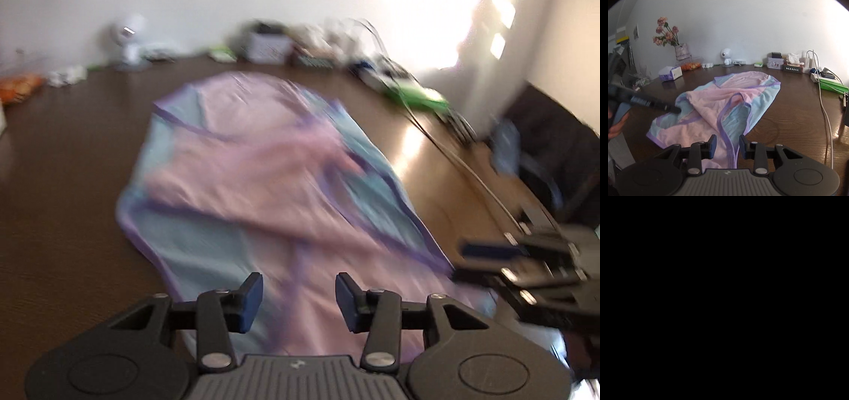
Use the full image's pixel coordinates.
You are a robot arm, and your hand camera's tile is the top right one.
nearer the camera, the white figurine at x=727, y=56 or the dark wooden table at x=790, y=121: the dark wooden table
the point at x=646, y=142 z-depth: 20.2 centimetres
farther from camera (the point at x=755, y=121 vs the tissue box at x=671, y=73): the tissue box at x=671, y=73
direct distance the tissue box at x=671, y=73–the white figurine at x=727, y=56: 37.6 centimetres
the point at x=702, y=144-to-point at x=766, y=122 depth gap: 13.5 centimetres
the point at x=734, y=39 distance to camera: 73.7 centimetres
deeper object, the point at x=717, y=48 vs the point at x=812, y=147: the point at x=717, y=48
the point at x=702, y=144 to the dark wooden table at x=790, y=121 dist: 19.7 centimetres
